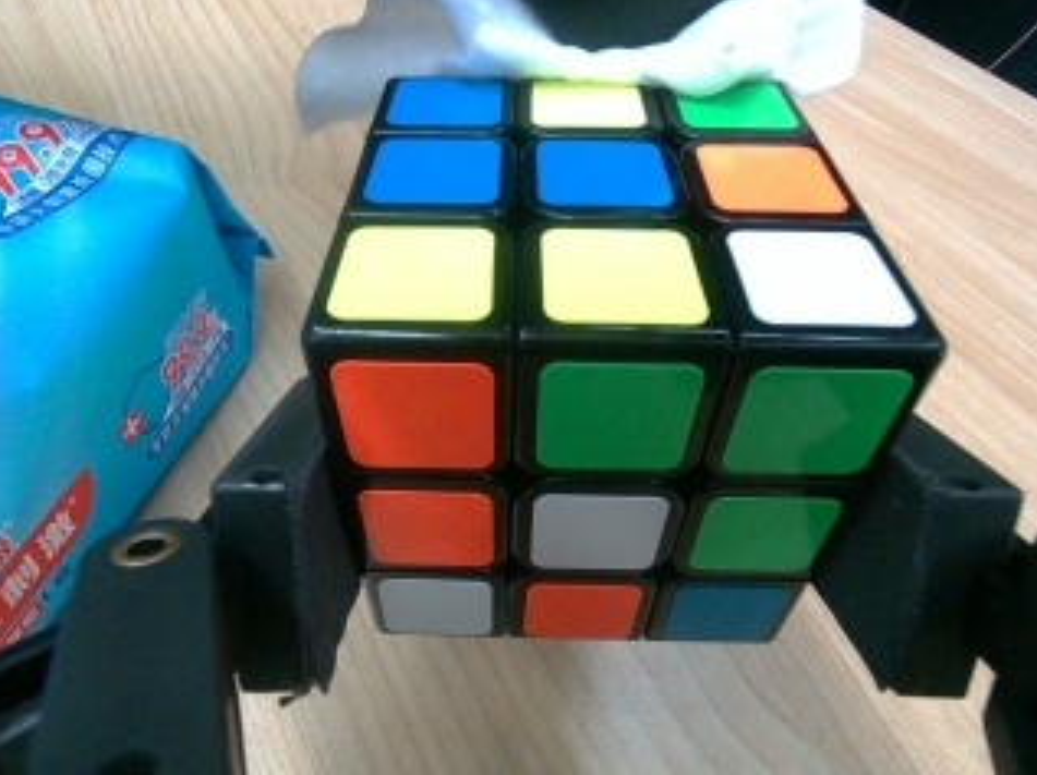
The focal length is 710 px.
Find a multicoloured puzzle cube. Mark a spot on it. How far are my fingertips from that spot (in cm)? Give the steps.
Where the fingertips would meet: pixel (562, 423), depth ≈ 11.2 cm
Multicoloured puzzle cube: pixel (626, 348), depth ≈ 5.5 cm
Ahead = object depth − fingertip depth = 5.5 − 11.2 = -5.7 cm
Right of the fingertips ≈ 0.0 cm
Down from the fingertips ≈ -0.9 cm
Total distance = √(ahead² + right² + down²) = √((-5.7)² + 0.0² + (-0.9)²) = 5.8 cm
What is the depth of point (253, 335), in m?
0.204
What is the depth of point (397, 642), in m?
0.151
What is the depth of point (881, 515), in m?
0.065
